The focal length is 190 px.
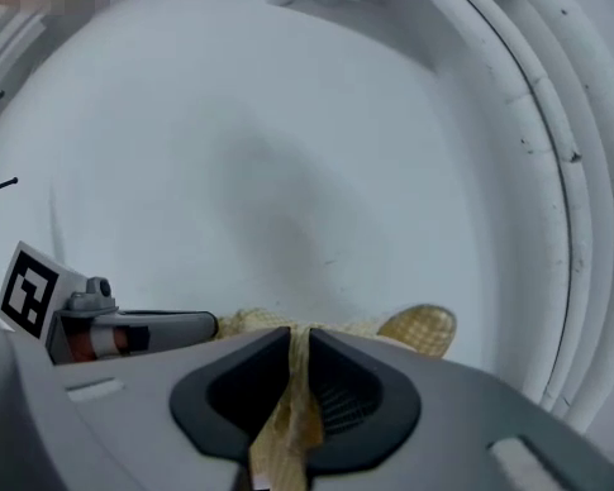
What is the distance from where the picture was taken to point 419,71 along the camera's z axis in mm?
501

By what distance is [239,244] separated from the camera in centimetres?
45.5

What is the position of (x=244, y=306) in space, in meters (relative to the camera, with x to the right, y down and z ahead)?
(-0.156, 0.157, 0.464)

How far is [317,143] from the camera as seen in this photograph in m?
0.468

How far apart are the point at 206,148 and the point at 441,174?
700mm

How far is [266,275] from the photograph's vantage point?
467 mm

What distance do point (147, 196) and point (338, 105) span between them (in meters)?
0.594

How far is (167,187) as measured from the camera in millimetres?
423

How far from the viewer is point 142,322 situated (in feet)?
0.372

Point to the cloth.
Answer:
(291, 424)

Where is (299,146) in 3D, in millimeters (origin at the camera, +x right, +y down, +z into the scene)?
(-19, -259, 463)

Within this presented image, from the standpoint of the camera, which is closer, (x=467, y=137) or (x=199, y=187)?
(x=199, y=187)

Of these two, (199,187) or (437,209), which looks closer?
(199,187)

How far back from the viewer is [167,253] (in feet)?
1.416

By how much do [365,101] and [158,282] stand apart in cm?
78.5

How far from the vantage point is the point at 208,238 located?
0.444 meters

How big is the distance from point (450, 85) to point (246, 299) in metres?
1.005
